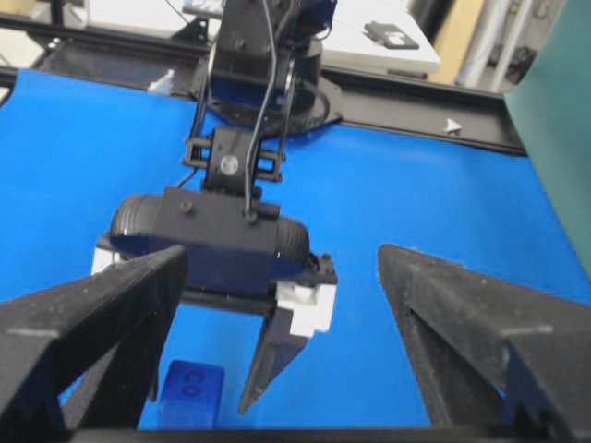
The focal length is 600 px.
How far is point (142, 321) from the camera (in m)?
0.129
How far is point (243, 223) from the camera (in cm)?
27.1
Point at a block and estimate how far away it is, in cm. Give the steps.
Location: (192, 392)
Edge pixels: (162, 393), (219, 401)
Apparent size = sqrt((219 - 162)^2 + (401 - 393)^2) = 58 px
Real size ≈ 3.5 cm
Depth = focal length * real size / apparent size = 600 * 3.5 / 58 = 36.2 cm
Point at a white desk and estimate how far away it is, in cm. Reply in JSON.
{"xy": [369, 57], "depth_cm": 115.0}
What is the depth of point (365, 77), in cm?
91.3
